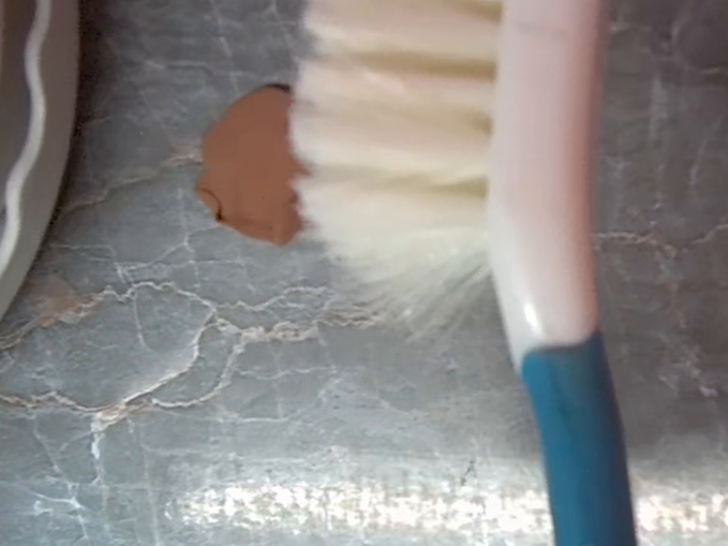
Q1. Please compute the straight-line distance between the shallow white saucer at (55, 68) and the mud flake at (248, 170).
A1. Just about 0.041 m.

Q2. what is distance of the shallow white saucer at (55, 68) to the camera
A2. 0.181 m, roughly.

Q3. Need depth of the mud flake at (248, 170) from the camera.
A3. Close to 0.175 m.

